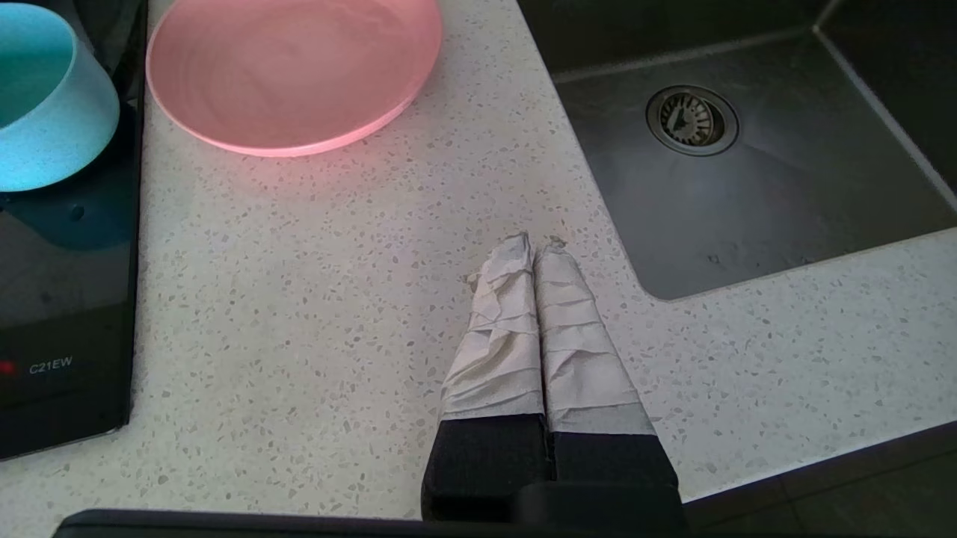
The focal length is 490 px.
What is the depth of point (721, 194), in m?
0.571
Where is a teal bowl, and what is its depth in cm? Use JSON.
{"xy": [57, 92], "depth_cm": 28.3}
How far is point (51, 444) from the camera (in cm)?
24.2
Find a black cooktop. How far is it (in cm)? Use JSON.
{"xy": [68, 221], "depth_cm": 30.4}
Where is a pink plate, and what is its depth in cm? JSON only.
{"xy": [284, 77], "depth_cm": 35.9}
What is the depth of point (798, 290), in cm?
28.6
